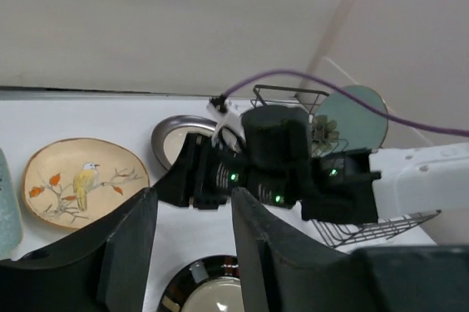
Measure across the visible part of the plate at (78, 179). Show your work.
Actual size ≈ 19.2 cm
Opposite edges: (30, 210), (124, 148)
Size in pixels = √((124 - 30)² + (210 - 148)²) = 113 px
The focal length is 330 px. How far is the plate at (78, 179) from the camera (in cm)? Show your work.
Depth = focal length · actual size / size in pixels = 330 · 19.2 / 113 = 56.1 cm
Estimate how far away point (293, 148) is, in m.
0.33
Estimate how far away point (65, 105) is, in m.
0.67
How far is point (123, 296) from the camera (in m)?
0.10
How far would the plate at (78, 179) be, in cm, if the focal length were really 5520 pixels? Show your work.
Depth = focal length · actual size / size in pixels = 5520 · 19.2 / 113 = 937.9 cm
